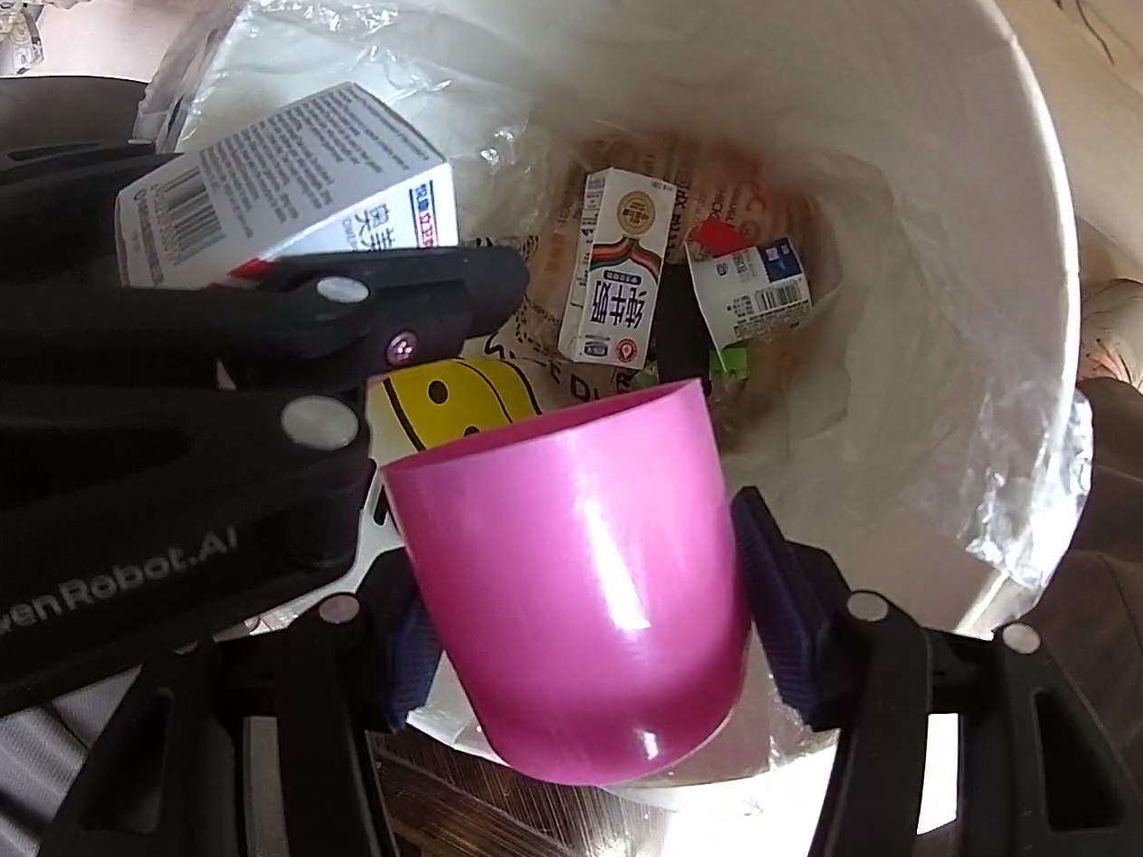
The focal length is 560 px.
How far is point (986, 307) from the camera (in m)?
0.091
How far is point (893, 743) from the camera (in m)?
0.048
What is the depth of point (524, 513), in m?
0.074
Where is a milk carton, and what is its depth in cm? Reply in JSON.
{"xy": [617, 292], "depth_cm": 32.8}
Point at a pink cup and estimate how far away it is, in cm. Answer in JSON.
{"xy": [581, 589], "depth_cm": 7.5}
